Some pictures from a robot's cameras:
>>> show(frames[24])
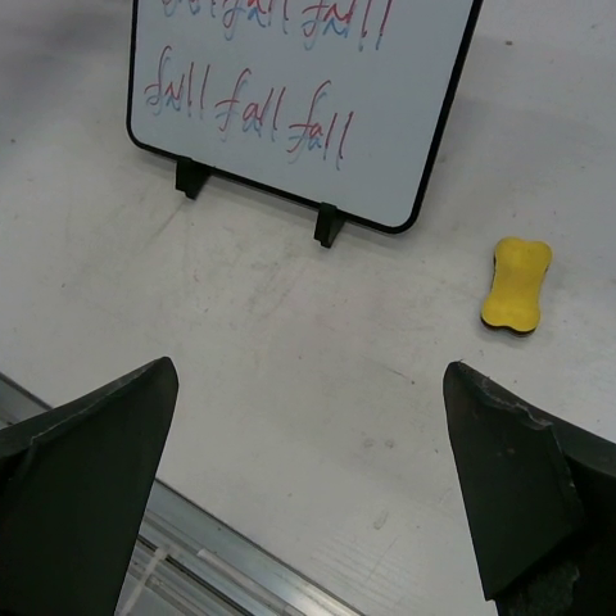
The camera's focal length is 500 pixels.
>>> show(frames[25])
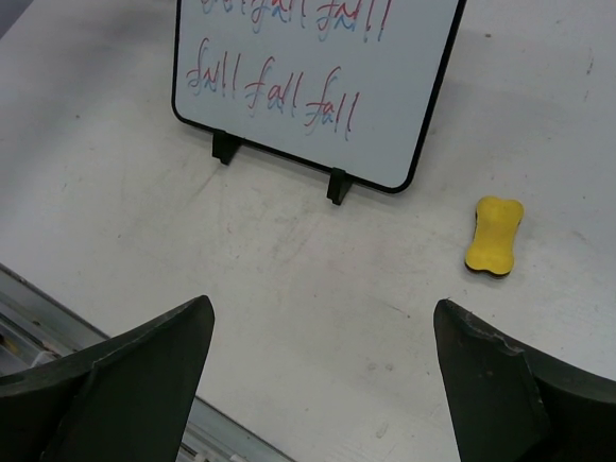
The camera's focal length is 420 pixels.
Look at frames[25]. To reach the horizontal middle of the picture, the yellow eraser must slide left.
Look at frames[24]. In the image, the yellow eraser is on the right.
